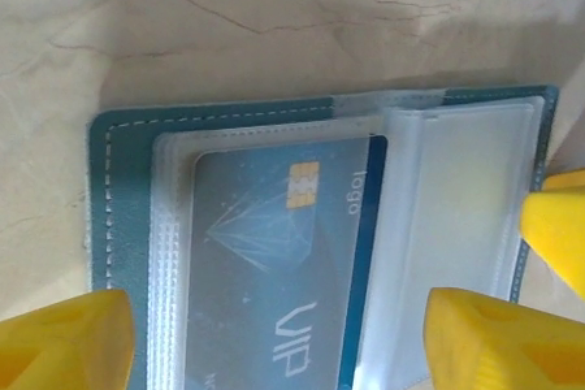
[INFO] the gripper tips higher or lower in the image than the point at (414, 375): higher
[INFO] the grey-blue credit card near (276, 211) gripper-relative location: left: 0.0 cm, then up: 0.2 cm, then forward: 2.9 cm
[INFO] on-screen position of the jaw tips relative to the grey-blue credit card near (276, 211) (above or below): below
